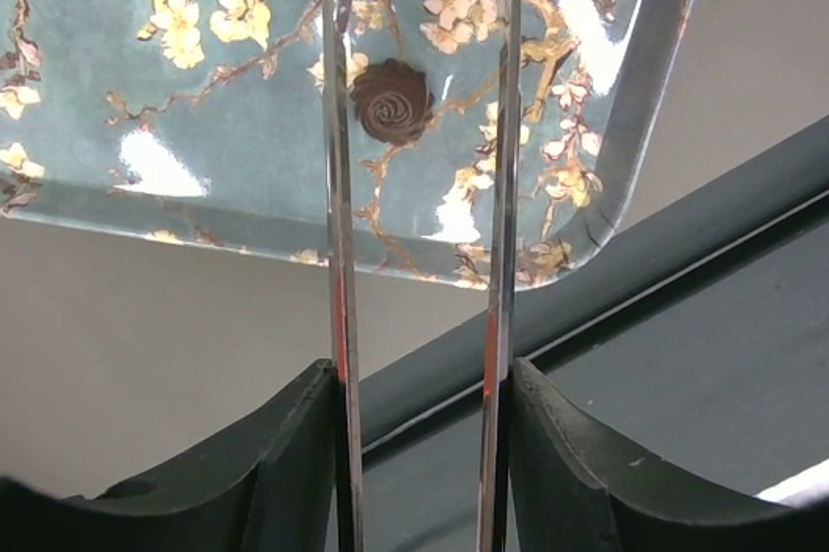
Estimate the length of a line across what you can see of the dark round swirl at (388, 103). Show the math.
Actual size ≈ 2.7 cm
Edges: (356, 115), (429, 90)
Size in pixels = √((429 - 356)² + (115 - 90)²) = 77 px
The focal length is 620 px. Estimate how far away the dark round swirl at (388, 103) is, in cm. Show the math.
Distance = focal length × actual size / size in pixels = 620 × 2.7 / 77 = 21.7 cm
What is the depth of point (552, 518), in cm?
9.0
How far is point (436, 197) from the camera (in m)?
0.238
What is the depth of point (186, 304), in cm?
25.4
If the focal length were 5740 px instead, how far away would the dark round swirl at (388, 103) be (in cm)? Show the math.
Distance = focal length × actual size / size in pixels = 5740 × 2.7 / 77 = 201.3 cm
